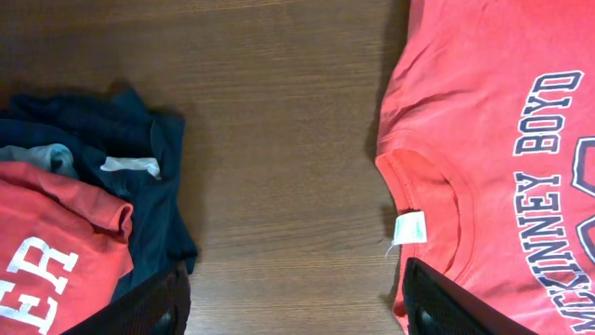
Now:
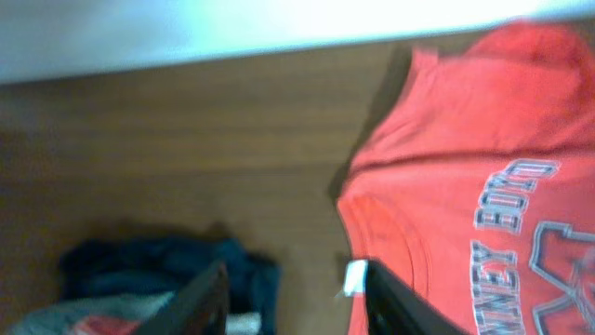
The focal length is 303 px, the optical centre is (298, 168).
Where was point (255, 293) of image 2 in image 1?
[153, 142]
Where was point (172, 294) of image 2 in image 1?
[64, 144]
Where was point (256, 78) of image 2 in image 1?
out of view
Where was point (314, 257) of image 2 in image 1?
[221, 110]
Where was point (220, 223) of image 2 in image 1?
[123, 81]
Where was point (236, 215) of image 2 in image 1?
[138, 72]
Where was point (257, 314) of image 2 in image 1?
[154, 160]
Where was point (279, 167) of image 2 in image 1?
[181, 18]
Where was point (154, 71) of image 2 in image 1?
out of view
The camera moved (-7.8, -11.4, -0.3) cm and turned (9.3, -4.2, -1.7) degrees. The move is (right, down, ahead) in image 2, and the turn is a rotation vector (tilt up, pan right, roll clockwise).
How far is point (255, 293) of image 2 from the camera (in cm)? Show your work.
Same point in image 1: (153, 142)
Lens distortion: small
Corrected for the turn = (153, 142) rotated by (-9.3, 4.2, 1.7) degrees = (180, 188)
Shift in y = 188 - 293 = -105 px
Pixels from centre = 188 - 168 = 20 px
Depth = (focal length × move down - pixels from centre × move ahead) / shift = (303 × (-11.4) - 20 × (-0.3)) / (-105) = (-3454.2 - (-6)) / (-105) = -3448.2 / (-105) = 32.8 cm
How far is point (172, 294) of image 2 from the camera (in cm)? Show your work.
Same point in image 1: (64, 144)
Lens distortion: small
Corrected for the turn = (64, 144) rotated by (-9.3, 4.2, 1.7) degrees = (98, 187)
Shift in y = 187 - 294 = -107 px
Pixels from centre = 187 - 168 = 19 px
Depth = (focal length × move down - pixels from centre × move ahead) / shift = (303 × (-11.4) - 19 × (-0.3)) / (-107) = (-3454.2 - (-5.7)) / (-107) = -3448.5 / (-107) = 32.2 cm
